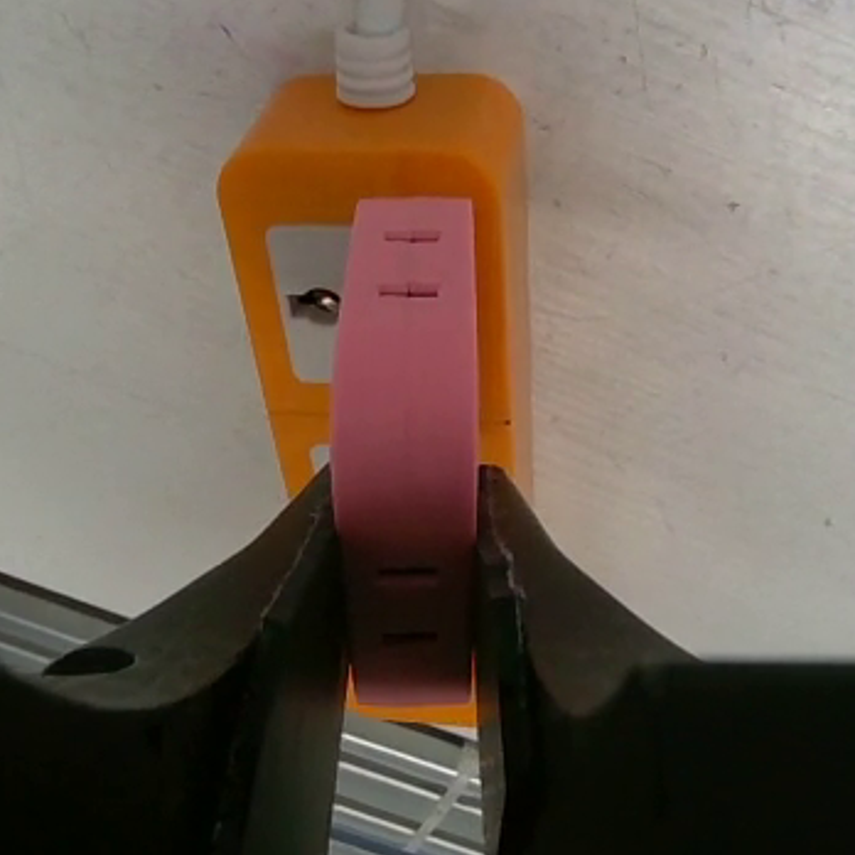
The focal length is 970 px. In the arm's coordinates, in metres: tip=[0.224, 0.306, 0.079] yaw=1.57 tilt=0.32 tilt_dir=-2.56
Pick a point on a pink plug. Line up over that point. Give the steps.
Pink plug: at (409, 357)
Where the gripper would land: (416, 489)
Offset right in the picture ~ 0.004 m
Offset up in the picture ~ 0.038 m
Picture right, in the arm's axes = (cos(yaw), sin(yaw)) = (cos(1.57), sin(1.57)) = (0.001, 1.000)
Picture up, in the arm's axes = (-sin(yaw), cos(yaw)) = (-1.000, 0.001)
Move = offset right * picture right + offset up * picture up = 0.004 * (0.001, 1.000) + 0.038 * (-1.000, 0.001) = (-0.038, 0.004) m
Target = tip + move = (0.224, 0.306) + (-0.038, 0.004) = (0.186, 0.310) m
Length of the move = sqrt((-0.038)**2 + 0.004**2) = 0.038 m
Lined up before moving (within 0.02 m)? 0.038 >= 0.02, so no
